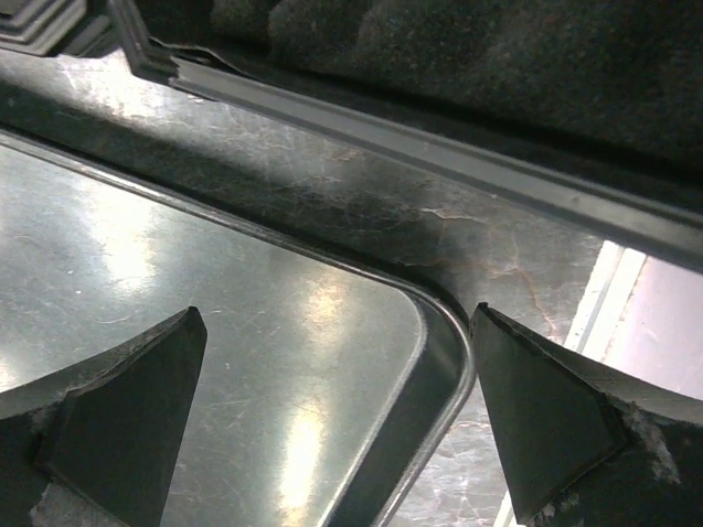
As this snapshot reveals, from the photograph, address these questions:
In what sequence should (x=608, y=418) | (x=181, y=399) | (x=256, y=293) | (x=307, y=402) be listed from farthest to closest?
(x=307, y=402) → (x=256, y=293) → (x=181, y=399) → (x=608, y=418)

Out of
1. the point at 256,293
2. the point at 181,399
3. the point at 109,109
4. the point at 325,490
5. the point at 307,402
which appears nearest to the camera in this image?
the point at 181,399

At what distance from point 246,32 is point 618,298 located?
165 mm

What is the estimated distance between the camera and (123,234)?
0.583 feet

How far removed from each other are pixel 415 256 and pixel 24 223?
148 millimetres

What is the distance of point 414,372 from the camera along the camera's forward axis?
0.198m

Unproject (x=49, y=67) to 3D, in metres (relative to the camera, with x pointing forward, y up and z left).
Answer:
(0.155, 0.065, 0.100)

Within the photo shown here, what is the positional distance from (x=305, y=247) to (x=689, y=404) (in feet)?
0.412

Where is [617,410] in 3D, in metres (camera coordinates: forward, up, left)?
(0.074, -0.023, -0.041)

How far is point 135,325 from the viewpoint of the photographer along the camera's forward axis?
0.637ft

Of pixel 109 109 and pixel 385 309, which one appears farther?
pixel 385 309

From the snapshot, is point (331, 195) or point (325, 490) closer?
point (331, 195)

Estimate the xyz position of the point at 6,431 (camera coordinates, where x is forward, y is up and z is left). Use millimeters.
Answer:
(61, -22, 45)

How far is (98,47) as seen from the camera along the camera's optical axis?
123 millimetres

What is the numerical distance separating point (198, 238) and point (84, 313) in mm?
62

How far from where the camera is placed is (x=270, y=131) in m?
0.161

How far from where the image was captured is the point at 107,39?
0.389 ft

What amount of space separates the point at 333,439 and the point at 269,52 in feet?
0.574

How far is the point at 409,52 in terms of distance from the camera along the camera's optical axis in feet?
0.235

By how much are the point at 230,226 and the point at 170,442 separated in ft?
0.267

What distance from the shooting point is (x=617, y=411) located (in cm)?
7.4

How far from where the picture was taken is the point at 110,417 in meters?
0.088

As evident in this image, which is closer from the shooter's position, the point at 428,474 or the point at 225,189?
the point at 225,189
